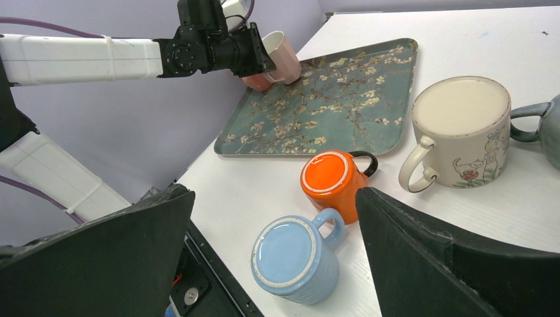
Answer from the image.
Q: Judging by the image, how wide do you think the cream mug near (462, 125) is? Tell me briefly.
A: Around 4.2 in across.
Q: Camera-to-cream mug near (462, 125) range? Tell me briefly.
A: Roughly 12.4 in.
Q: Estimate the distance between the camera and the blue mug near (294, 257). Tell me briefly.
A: Depth: 13.8 in.
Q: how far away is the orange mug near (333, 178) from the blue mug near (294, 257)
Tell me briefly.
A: Roughly 4.6 in in a straight line.
